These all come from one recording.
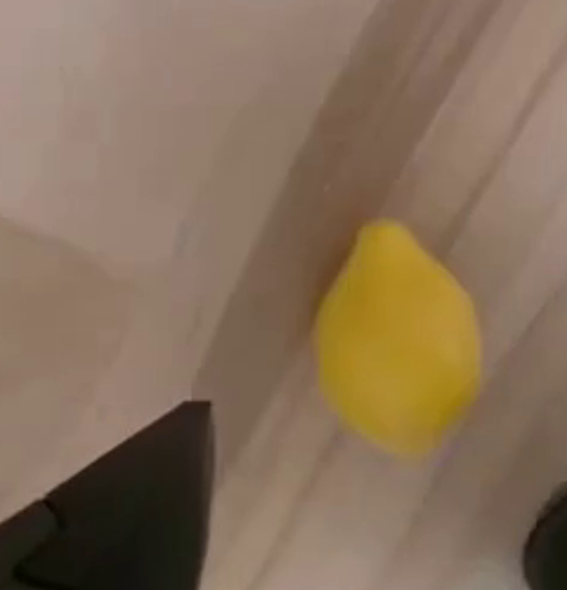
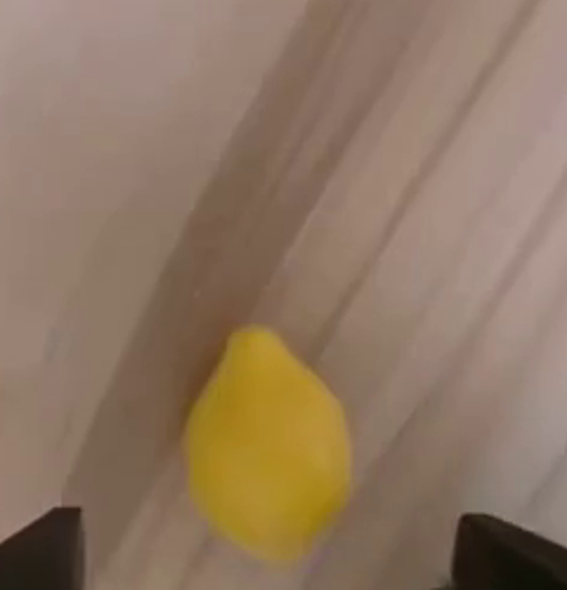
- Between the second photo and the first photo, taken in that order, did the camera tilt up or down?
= down
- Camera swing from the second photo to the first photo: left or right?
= left
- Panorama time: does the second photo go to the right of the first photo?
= yes
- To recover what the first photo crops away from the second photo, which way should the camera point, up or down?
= up
